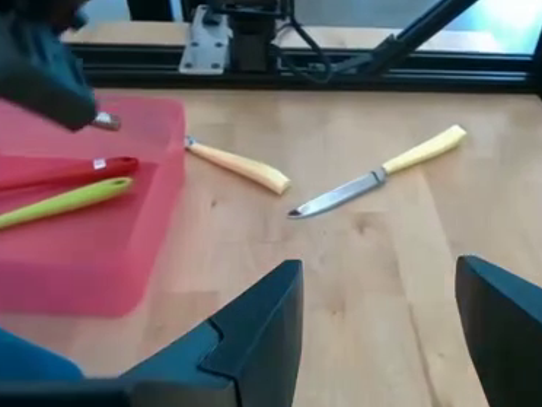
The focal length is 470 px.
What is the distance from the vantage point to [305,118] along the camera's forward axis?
1.695 ft

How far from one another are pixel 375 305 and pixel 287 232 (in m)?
0.098

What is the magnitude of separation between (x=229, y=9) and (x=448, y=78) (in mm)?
270

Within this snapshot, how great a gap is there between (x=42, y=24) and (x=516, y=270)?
363 millimetres

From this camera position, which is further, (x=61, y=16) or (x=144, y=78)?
(x=144, y=78)

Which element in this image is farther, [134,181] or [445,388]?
[134,181]

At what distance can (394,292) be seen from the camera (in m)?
0.352

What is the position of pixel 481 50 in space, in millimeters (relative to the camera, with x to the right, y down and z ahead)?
(289, -211, 612)

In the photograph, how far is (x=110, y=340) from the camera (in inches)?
13.16

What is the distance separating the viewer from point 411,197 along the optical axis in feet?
1.399

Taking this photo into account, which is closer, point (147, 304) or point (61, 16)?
point (61, 16)

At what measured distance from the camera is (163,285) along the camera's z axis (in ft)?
1.197

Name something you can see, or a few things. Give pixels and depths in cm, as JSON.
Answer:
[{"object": "green spatula", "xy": [8, 219], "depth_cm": 40.2}]

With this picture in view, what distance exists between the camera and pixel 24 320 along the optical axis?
0.349 meters

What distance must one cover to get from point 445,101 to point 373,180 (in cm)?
18.2

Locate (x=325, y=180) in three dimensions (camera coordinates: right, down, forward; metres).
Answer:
(0.053, -0.022, 0.445)

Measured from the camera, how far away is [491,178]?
17.47 inches

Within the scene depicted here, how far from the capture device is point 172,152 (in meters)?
0.398
